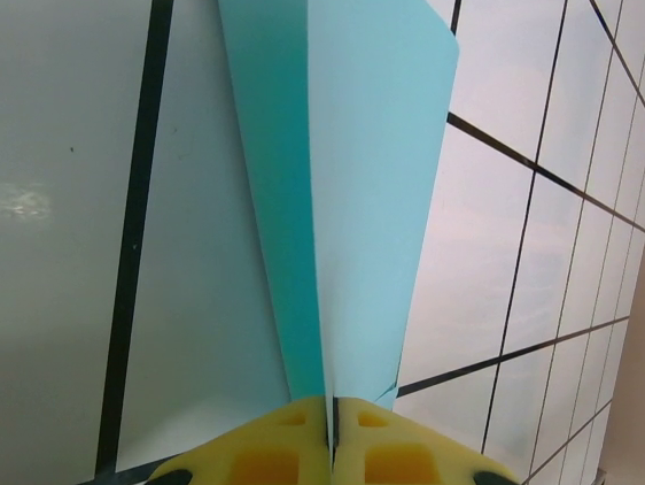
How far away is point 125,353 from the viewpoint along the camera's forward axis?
87 mm

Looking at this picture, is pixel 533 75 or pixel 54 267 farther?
pixel 533 75

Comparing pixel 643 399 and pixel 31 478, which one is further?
pixel 643 399

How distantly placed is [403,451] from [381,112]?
0.089 meters

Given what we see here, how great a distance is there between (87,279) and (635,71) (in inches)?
16.54

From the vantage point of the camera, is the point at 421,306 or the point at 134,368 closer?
the point at 134,368

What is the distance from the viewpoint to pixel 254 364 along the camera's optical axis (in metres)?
0.112

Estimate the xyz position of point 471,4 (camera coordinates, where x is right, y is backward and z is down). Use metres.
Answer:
(0.052, -0.160, -0.084)

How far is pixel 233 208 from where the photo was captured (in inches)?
3.96

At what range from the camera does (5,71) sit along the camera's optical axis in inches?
2.67

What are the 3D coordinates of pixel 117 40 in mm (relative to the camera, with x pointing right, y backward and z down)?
(-35, -78, -34)

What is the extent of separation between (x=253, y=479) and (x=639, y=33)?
0.422 metres

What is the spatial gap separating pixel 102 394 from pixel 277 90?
0.071m

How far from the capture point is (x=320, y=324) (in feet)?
0.389

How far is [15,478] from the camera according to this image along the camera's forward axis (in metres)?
0.076

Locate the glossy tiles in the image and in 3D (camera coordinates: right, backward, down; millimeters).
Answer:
(6,200), at (-49, -70, -6)

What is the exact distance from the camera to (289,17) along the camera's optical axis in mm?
97

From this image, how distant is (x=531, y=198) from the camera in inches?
9.16
